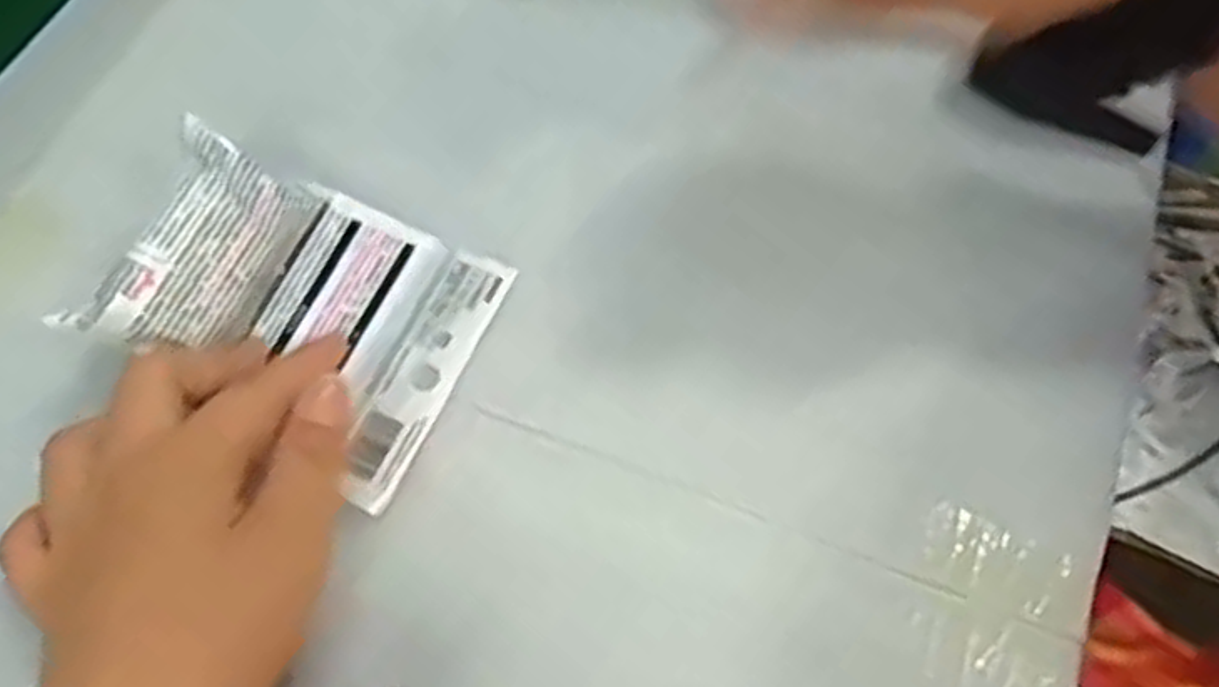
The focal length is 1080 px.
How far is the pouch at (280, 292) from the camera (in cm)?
36.4
